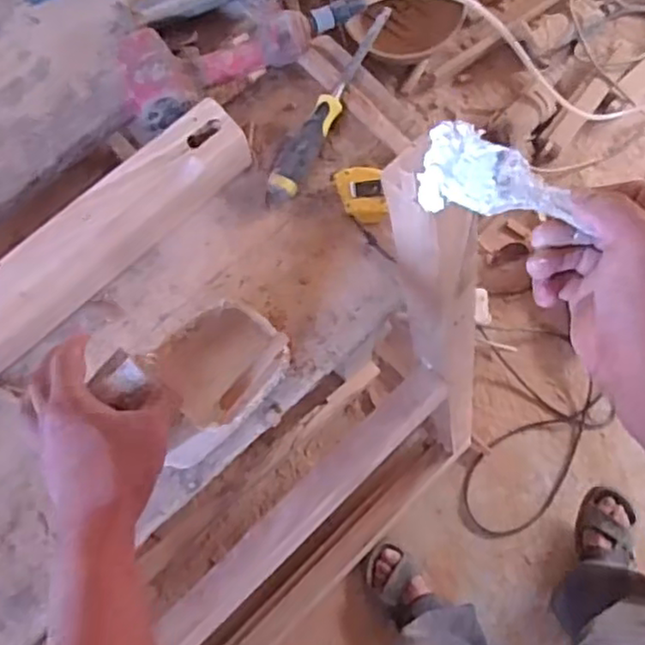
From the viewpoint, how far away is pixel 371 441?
848mm

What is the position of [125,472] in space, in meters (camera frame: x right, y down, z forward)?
(-0.120, 0.091, 0.424)

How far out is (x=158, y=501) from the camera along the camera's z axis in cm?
66.5

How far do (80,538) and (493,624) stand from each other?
1116mm

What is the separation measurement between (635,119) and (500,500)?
35.41 inches

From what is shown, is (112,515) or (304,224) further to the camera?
(304,224)

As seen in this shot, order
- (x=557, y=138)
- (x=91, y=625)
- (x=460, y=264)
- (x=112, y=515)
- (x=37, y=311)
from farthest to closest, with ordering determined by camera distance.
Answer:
(x=557, y=138) → (x=37, y=311) → (x=460, y=264) → (x=112, y=515) → (x=91, y=625)

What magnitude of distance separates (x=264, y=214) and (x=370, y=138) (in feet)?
0.500

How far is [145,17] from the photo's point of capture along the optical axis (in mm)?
738

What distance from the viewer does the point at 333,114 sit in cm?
73.4

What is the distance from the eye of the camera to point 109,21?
77.0 cm

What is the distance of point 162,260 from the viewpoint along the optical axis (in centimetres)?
71.4

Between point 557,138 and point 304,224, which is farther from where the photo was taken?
point 557,138

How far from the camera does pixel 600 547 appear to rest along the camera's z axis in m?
1.261

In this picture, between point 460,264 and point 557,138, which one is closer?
point 460,264

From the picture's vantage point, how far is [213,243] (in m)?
0.732

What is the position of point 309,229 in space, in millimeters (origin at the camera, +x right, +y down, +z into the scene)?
(-13, -101, 718)

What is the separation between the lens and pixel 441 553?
1323 millimetres

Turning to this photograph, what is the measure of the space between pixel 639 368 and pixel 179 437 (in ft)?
1.049

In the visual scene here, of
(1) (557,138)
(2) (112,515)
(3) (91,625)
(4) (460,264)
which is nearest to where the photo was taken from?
(3) (91,625)

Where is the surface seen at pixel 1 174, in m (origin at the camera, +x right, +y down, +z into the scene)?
(-0.349, -0.163, 0.741)

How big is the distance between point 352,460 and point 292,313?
22.8 centimetres

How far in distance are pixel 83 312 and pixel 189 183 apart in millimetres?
168
